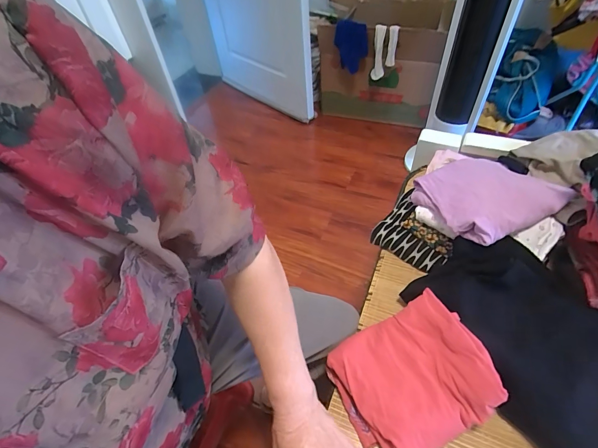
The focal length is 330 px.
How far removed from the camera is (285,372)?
38.6 centimetres

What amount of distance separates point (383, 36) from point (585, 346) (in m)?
1.210

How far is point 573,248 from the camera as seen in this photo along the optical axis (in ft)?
1.849

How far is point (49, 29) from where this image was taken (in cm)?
16.0

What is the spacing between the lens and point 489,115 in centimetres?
132.8

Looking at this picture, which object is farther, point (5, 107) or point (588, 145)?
point (588, 145)

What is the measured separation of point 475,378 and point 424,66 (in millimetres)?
1319

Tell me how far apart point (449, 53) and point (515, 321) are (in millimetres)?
982

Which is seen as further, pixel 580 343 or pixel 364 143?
pixel 364 143

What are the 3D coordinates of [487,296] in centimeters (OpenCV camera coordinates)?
(31.2, 12.1, 54.1)

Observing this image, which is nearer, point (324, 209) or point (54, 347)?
point (54, 347)

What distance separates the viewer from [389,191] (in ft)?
4.456

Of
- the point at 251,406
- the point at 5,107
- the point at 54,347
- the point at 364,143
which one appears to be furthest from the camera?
the point at 364,143

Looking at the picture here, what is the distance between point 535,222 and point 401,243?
0.229 metres

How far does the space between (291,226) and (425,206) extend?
710 millimetres

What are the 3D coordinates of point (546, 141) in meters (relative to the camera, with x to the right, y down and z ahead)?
(0.523, -0.173, 0.689)

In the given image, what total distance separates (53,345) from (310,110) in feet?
5.460

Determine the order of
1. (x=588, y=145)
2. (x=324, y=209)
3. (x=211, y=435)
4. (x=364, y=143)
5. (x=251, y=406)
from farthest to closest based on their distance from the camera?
(x=364, y=143) > (x=324, y=209) > (x=251, y=406) > (x=211, y=435) > (x=588, y=145)

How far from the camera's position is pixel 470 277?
55.2cm

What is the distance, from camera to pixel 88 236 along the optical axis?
0.197 metres

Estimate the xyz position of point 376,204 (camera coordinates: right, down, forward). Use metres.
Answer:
(0.307, -0.078, 1.293)

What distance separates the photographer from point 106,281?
225mm

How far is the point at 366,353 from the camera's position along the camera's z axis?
1.678ft
